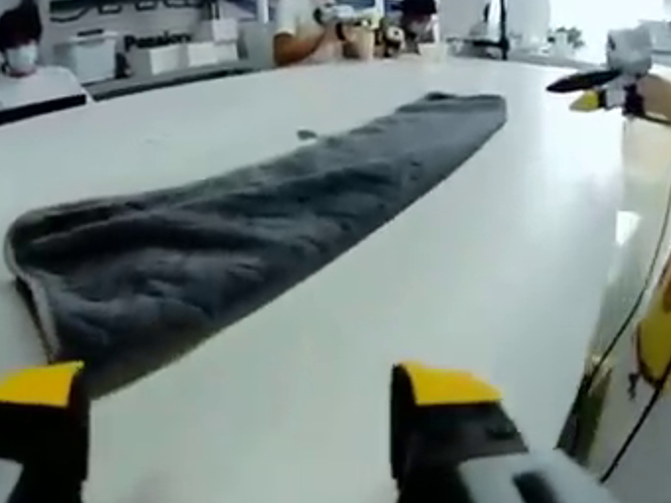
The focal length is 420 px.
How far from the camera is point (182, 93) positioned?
1.009m

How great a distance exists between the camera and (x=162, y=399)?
16.4 cm

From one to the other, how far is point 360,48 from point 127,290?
1787 millimetres

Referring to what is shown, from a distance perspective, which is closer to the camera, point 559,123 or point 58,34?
point 559,123

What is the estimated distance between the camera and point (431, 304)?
0.753ft

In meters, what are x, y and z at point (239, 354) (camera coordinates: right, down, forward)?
(-0.045, 0.051, 0.195)

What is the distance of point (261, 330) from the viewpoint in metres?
0.211

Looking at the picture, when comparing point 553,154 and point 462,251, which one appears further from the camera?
point 553,154

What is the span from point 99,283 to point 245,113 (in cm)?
56.7

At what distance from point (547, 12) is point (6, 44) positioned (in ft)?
18.724

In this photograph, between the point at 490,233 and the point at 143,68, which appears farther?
the point at 143,68

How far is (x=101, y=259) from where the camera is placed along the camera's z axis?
22.1 cm

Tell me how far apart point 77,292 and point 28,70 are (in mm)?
1723

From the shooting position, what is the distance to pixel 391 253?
10.98 inches

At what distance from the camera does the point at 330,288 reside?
244 millimetres

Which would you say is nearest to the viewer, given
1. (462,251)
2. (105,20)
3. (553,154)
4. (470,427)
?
(470,427)

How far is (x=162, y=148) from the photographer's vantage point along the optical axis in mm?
510

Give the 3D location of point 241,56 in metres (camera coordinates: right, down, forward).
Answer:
(-0.592, -1.272, 2.452)

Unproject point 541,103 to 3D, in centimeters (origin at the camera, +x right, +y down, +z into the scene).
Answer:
(46.8, -29.7, 79.3)

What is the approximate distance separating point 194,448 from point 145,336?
0.062m

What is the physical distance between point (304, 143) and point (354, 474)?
445 millimetres

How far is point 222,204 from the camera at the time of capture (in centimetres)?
27.5

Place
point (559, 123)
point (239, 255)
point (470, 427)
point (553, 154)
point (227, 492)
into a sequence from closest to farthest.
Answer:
point (470, 427)
point (227, 492)
point (239, 255)
point (553, 154)
point (559, 123)
